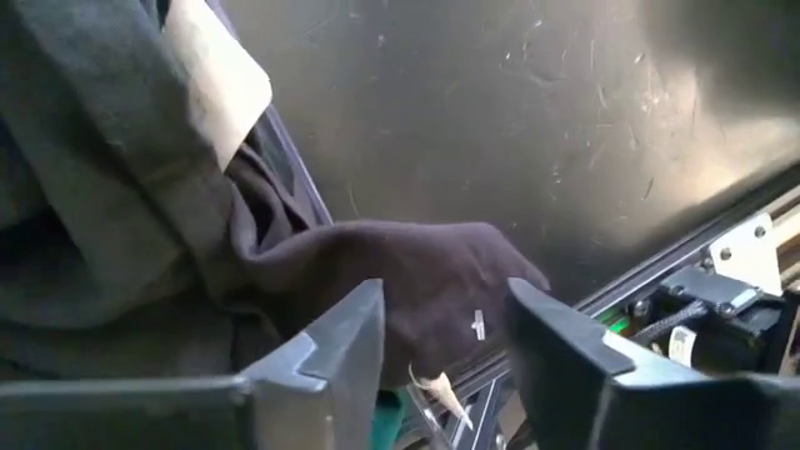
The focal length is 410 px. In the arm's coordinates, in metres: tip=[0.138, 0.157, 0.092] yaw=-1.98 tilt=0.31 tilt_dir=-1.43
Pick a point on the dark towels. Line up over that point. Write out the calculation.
Dark towels: at (411, 281)
Going straight down, the gripper lands at: (423, 275)
Gap right in the image ≈ -0.004 m
Gap up in the image ≈ -0.002 m
Image right, in the arm's axes = (cos(yaw), sin(yaw)) = (cos(-1.98), sin(-1.98)) = (-0.398, -0.917)
Image up, in the arm's axes = (-sin(yaw), cos(yaw)) = (0.917, -0.398)
Move = gap right · image right + gap up · image up = -0.004 · (-0.398, -0.917) + (-0.002) · (0.917, -0.398) = (0.000, 0.004) m
New position = tip + move = (0.138, 0.157) + (0.000, 0.004) = (0.138, 0.161) m
Distance to move = √(0.000² + 0.004²) = 0.004 m
Lined up to begin with (within 0.02 m)? 0.004 < 0.02, so yes
